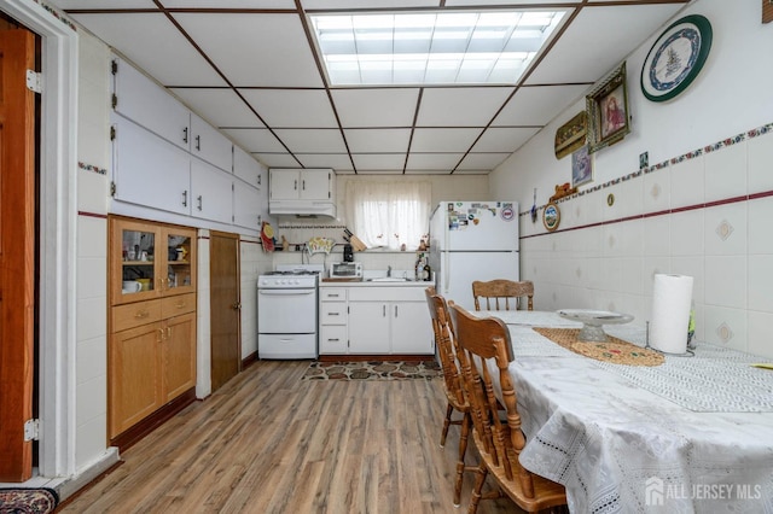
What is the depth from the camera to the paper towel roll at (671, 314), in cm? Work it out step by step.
Edges: (675, 274), (667, 353)
Physical span across the line of sight ~ 30.6 cm
Span in pixels = sqrt((675 - 667)**2 + (353 - 274)**2) = 79 px
Focal length ~ 310 px
Depth = focal length * physical span / span in pixels = 310 * 30.6 / 79 = 120.1 cm
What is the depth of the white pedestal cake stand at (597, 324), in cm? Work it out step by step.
Edges: (558, 313), (633, 318)
Physical span across the line of sight ~ 34.0 cm
Span in pixels = sqrt((633 - 558)**2 + (318 - 313)**2) = 75 px
Depth = focal length * physical span / span in pixels = 310 * 34.0 / 75 = 140.5 cm
